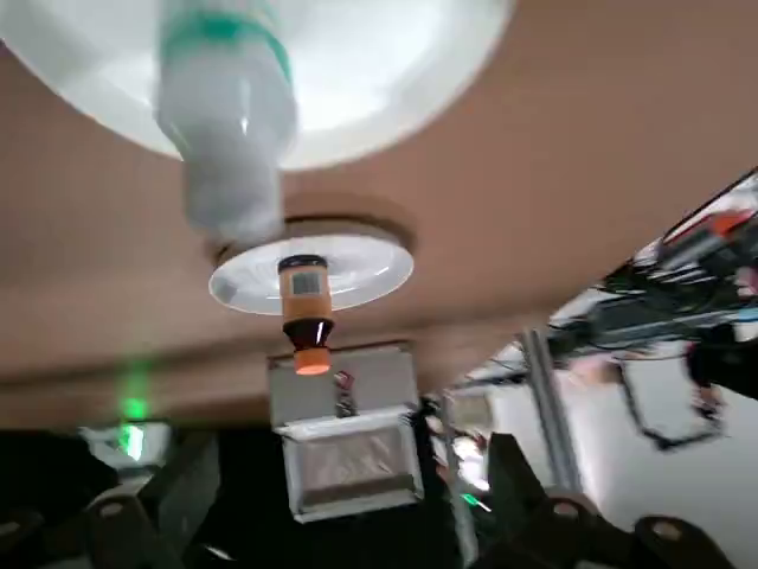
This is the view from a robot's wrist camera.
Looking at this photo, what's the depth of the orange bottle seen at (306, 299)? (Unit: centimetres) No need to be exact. 39 cm
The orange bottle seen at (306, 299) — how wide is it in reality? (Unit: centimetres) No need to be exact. 4 cm
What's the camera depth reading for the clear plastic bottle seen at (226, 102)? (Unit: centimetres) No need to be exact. 16 cm
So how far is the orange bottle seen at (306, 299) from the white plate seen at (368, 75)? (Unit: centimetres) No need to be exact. 21 cm
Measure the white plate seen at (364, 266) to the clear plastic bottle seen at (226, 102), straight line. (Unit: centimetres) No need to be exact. 29 cm
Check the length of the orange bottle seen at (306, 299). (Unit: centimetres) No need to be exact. 10 cm
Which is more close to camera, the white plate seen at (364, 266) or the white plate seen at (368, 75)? the white plate seen at (368, 75)
